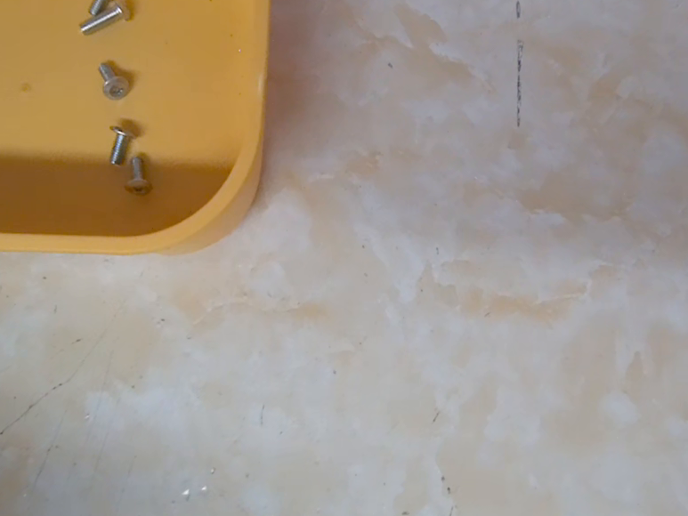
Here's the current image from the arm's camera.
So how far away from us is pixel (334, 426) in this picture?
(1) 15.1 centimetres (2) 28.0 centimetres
2

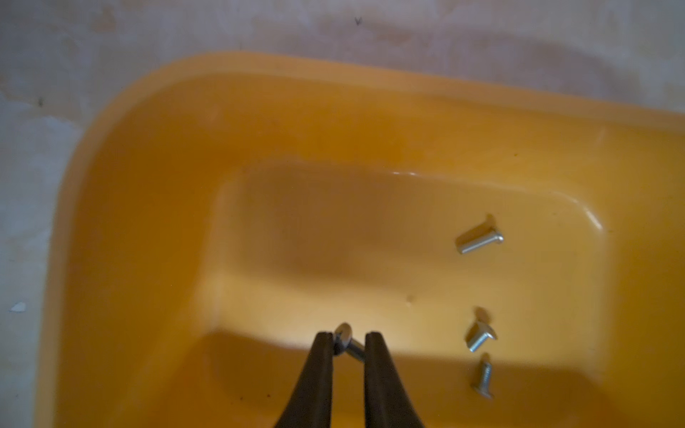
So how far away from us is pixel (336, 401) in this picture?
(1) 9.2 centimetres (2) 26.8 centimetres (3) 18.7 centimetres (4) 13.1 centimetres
4

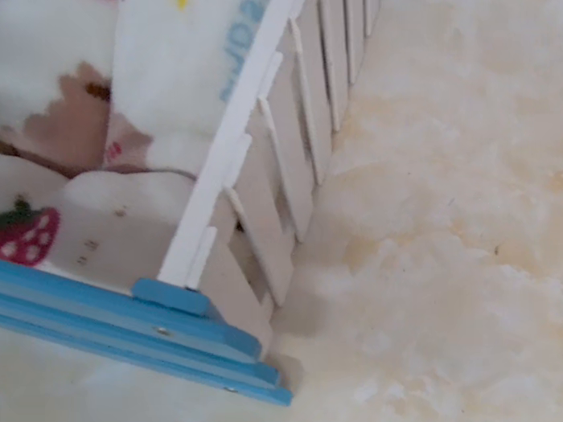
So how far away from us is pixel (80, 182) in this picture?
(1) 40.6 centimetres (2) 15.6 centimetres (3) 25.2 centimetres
3

